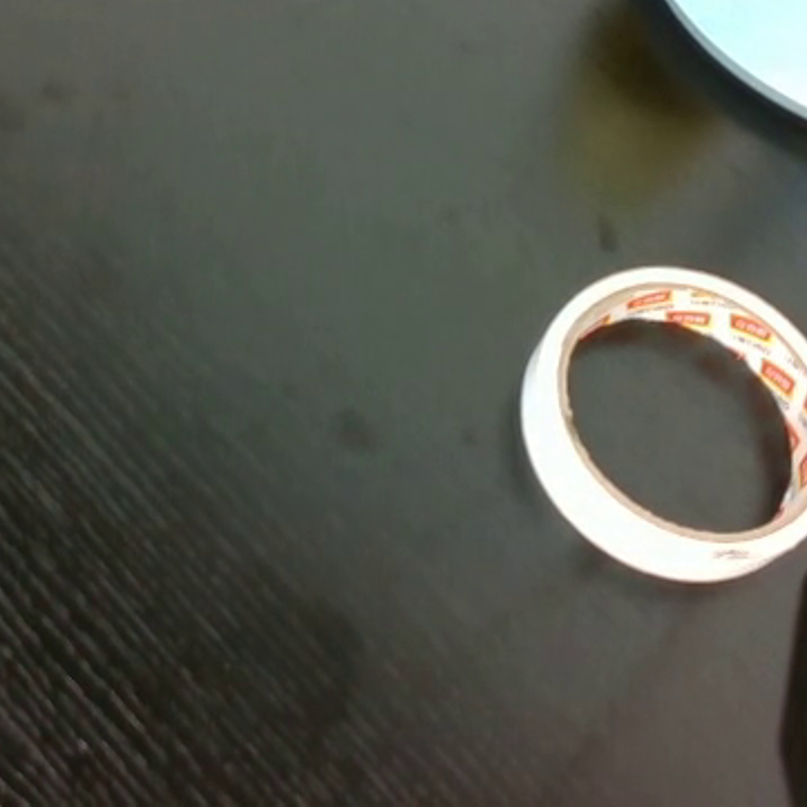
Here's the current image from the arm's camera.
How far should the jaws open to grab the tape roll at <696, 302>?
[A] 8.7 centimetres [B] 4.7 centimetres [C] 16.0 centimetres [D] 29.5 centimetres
A

